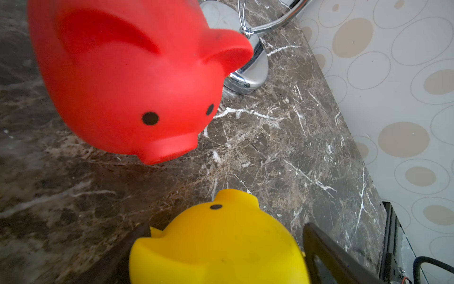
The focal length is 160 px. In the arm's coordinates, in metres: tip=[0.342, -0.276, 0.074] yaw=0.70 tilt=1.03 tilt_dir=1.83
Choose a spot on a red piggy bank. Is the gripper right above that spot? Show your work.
Red piggy bank: pixel (136, 64)
Where the gripper would land: (225, 231)
Offset right in the image ≈ -0.065 m
Offset up in the image ≈ 0.060 m
Image right, in the arm's axes = (cos(yaw), sin(yaw)) = (cos(0.70), sin(0.70)) = (0.765, 0.644)
Image up, in the arm's axes = (-sin(yaw), cos(yaw)) = (-0.644, 0.765)
Move = offset right × image right + offset up × image up = -0.065 × (0.765, 0.644) + 0.060 × (-0.644, 0.765) = (-0.088, 0.004) m
Target = tip + move = (0.342, -0.276) + (-0.088, 0.004) = (0.254, -0.272) m
Distance to move = √((-0.088)² + 0.004²) = 0.088 m
Lined up (within 0.02 m)? 0.088 ≥ 0.02, so no
